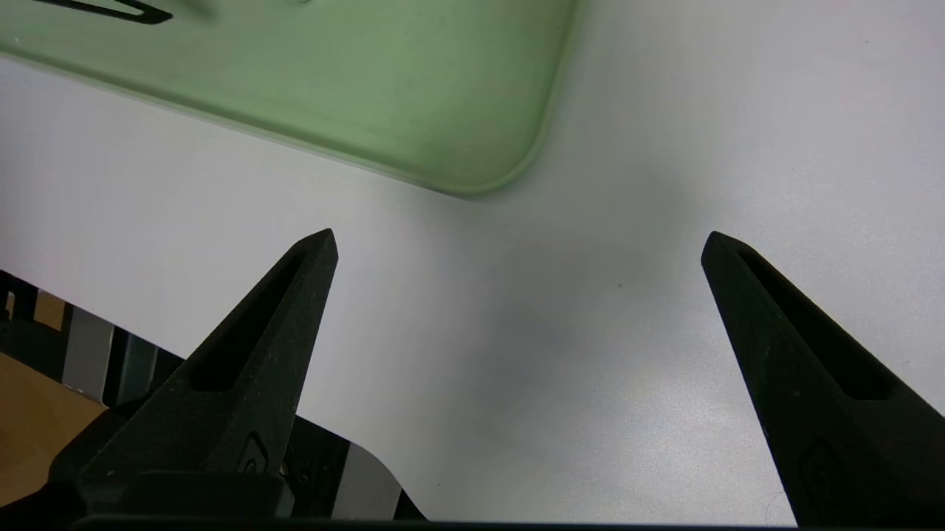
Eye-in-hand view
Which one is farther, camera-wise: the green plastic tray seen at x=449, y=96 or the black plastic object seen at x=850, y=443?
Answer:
The green plastic tray
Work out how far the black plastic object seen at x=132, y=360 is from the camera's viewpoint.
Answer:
44.5 centimetres
